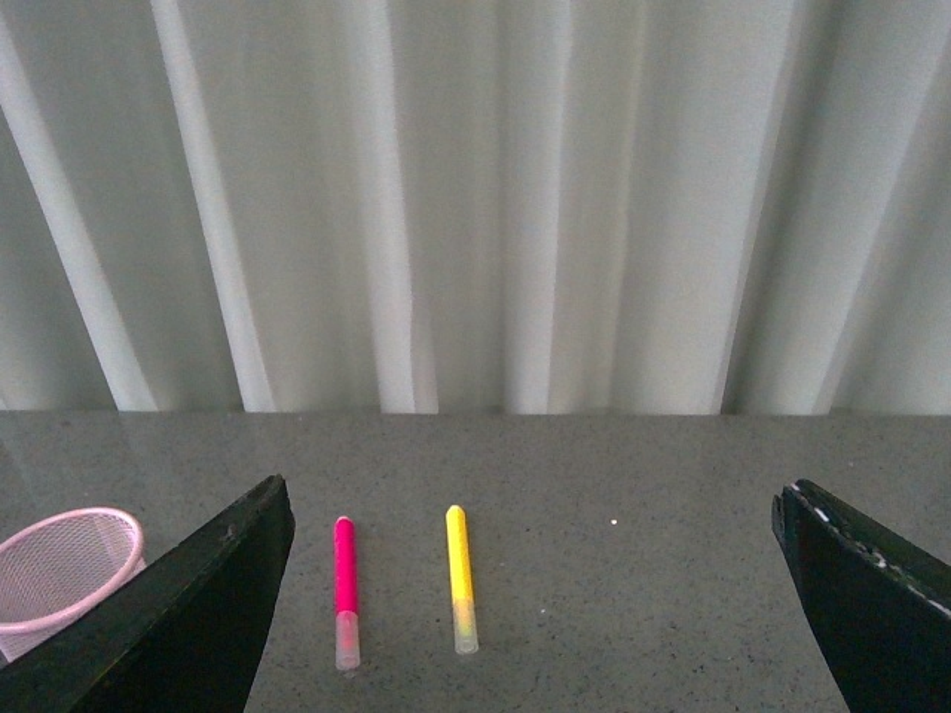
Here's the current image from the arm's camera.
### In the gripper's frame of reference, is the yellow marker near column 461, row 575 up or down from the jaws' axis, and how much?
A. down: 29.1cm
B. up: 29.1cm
A

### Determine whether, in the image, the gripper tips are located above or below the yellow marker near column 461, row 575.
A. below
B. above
B

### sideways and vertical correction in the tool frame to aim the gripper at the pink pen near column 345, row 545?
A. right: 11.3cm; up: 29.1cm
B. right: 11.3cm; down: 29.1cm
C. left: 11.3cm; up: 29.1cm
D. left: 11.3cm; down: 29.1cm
D

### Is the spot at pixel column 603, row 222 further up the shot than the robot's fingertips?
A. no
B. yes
B

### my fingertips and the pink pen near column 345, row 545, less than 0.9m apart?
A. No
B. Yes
B

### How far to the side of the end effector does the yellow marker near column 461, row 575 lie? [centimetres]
Left: 2.0cm

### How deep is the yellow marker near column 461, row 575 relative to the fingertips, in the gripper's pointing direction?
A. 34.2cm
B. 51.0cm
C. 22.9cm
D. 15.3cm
C

